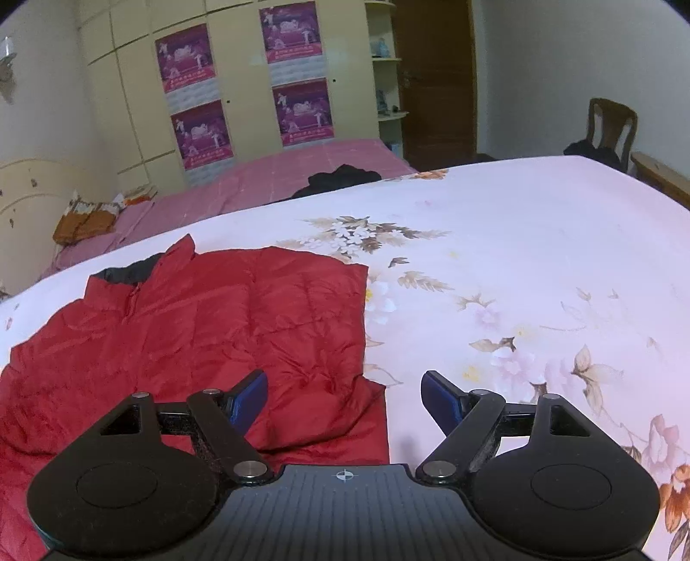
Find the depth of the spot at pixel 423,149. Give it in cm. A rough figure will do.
269
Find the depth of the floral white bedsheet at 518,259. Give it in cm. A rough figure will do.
33
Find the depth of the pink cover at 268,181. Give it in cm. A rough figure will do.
130
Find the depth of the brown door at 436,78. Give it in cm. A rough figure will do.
227
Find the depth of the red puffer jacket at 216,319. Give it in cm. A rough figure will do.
24
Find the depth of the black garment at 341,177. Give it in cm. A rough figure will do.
99
